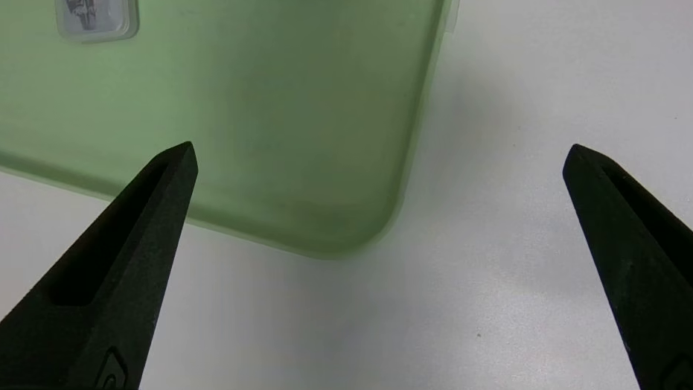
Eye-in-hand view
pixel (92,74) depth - 24.0 cm
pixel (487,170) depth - 21.4 cm
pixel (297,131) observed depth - 22.5 cm
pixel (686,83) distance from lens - 19.8 cm
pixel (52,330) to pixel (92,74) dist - 20.8 cm
